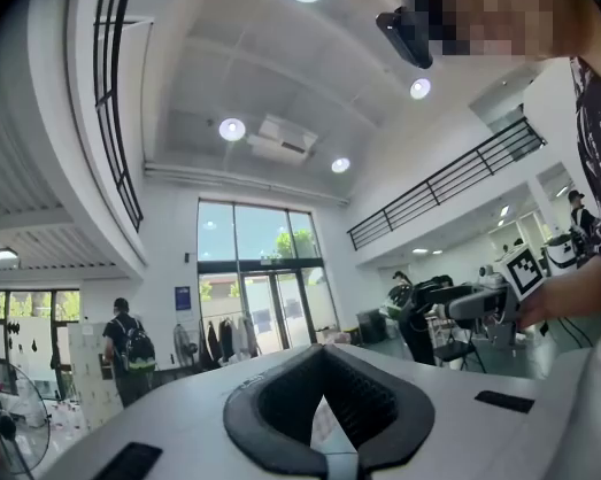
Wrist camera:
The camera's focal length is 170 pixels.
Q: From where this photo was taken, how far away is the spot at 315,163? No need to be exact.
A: 20 ft
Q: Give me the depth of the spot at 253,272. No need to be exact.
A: 15 ft
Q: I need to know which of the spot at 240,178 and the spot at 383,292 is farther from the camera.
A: the spot at 383,292
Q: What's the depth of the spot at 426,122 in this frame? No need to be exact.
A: 13 ft
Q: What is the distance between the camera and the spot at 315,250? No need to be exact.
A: 19 ft
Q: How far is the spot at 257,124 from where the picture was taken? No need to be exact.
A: 14 ft
